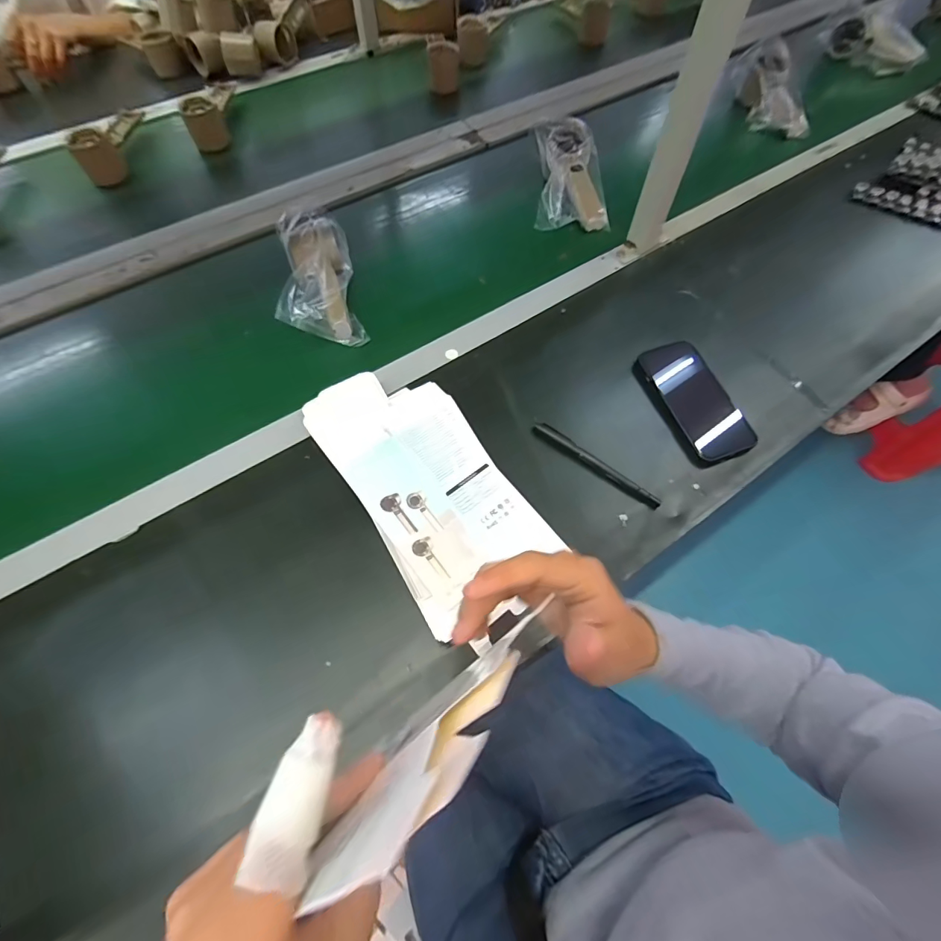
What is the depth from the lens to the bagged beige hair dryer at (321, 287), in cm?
54.5
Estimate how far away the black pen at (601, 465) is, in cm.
46.1
